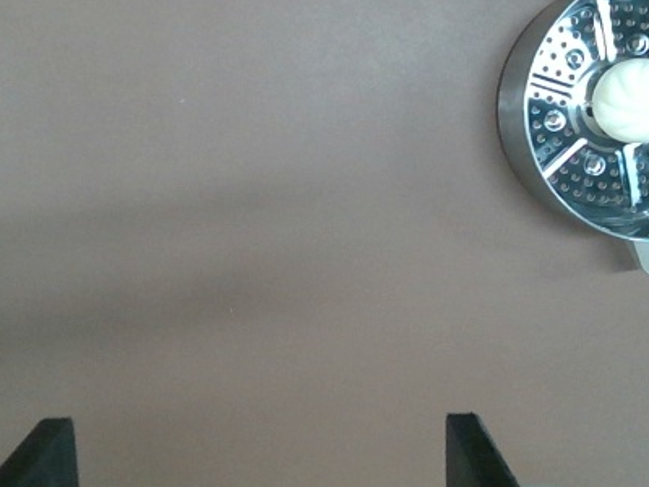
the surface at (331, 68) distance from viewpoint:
0.594 m
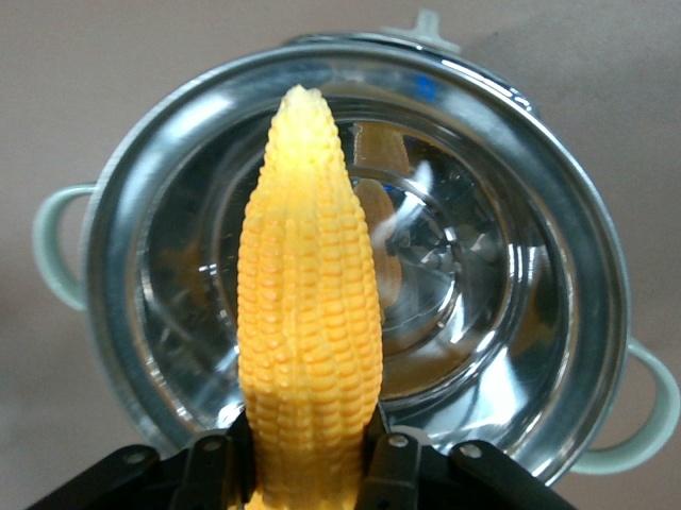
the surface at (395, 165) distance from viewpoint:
0.205 m
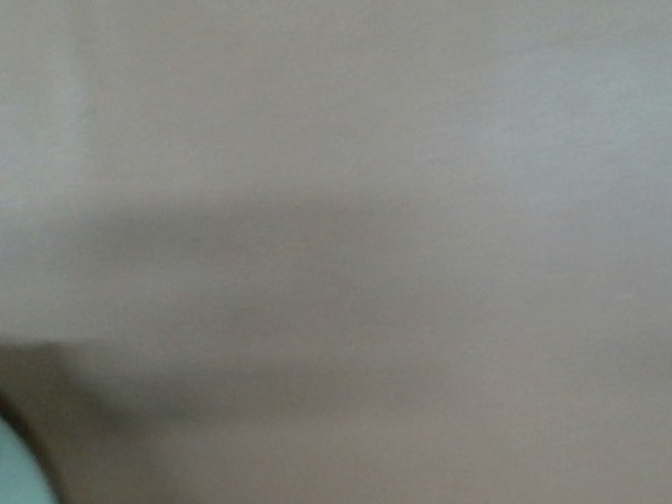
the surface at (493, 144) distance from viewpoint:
0.376 m
